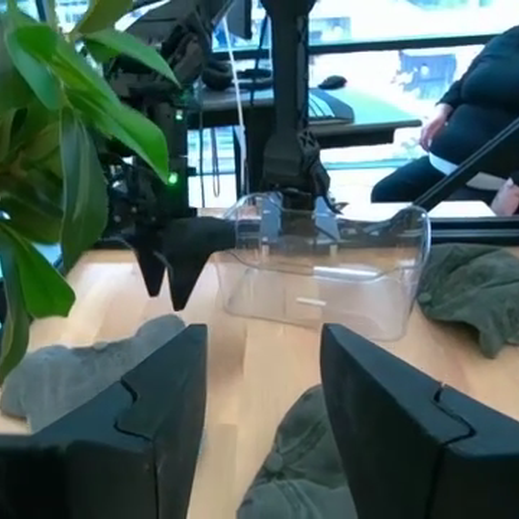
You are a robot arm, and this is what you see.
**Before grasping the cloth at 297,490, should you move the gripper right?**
Yes.

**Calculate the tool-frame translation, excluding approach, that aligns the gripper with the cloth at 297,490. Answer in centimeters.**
4.9 centimeters right, 22.4 centimeters down.

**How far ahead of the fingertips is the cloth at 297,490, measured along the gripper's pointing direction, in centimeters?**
17.4 centimeters.

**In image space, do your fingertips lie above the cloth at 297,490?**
Yes.

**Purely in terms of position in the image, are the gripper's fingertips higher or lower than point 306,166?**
Lower.

